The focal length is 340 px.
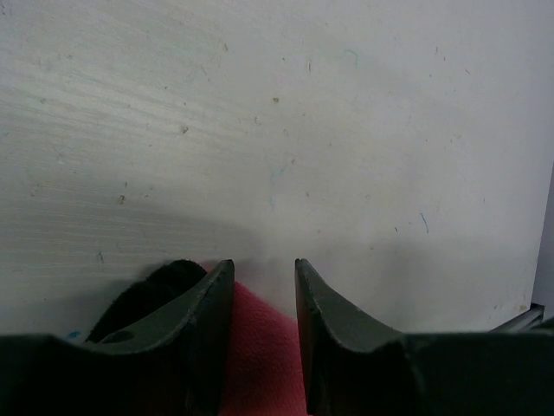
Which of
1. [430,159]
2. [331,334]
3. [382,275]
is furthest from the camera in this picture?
[430,159]

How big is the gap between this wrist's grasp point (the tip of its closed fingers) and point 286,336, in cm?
3.2

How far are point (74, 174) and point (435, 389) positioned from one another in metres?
0.118

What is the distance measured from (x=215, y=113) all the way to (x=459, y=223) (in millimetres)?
275

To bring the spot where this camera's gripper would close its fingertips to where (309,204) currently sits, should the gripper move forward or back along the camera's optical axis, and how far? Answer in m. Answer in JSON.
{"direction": "forward", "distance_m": 0.036}

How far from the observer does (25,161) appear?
10.1 centimetres

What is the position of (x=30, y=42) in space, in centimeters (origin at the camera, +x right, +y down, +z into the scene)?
(-7.4, -5.0, 9.9)

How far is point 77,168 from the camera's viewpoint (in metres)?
0.110

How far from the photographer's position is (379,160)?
0.733 ft

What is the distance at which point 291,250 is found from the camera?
0.179 meters

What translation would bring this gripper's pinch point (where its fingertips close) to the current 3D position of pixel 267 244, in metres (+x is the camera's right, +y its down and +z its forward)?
(0.001, -0.008, 0.020)

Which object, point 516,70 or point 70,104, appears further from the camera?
point 516,70

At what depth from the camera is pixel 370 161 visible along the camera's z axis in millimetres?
217

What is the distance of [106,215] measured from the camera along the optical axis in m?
0.118

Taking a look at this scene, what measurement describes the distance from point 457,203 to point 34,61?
32.4 cm

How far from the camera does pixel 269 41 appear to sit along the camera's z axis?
0.154 meters

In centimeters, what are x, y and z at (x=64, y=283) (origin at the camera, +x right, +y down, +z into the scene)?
(-7.3, 2.4, 11.1)

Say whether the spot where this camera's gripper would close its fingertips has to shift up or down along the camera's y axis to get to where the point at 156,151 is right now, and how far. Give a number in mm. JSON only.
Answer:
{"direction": "up", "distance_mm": 47}

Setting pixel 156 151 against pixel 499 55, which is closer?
pixel 156 151

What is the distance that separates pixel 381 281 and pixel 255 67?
0.553 feet

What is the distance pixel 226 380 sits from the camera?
0.132 m

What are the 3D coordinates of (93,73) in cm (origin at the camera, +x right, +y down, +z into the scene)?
(-6.2, -4.5, 11.0)

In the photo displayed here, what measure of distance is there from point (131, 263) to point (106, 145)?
4.3 centimetres

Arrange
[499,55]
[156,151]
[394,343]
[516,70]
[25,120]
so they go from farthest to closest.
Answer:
[516,70] > [499,55] > [156,151] > [25,120] > [394,343]

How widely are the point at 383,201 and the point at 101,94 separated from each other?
179 millimetres

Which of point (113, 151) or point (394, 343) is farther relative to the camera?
point (113, 151)

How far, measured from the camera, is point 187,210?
0.138 metres
